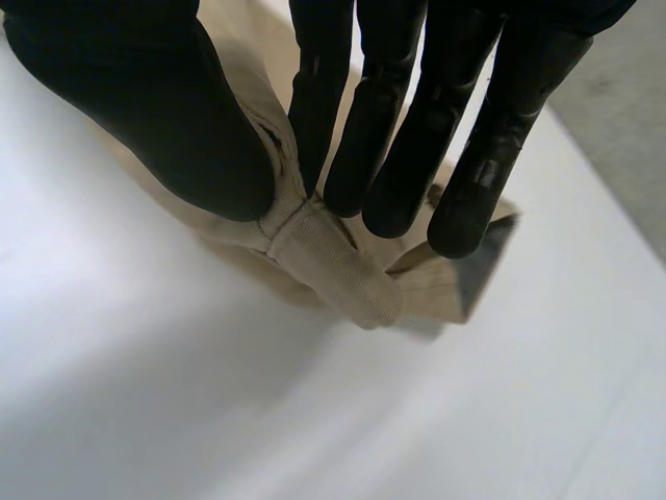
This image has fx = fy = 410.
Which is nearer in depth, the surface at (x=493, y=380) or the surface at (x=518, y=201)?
surface at (x=493, y=380)
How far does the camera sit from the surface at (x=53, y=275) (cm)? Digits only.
23.1
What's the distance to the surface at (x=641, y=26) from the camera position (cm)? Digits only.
54.7
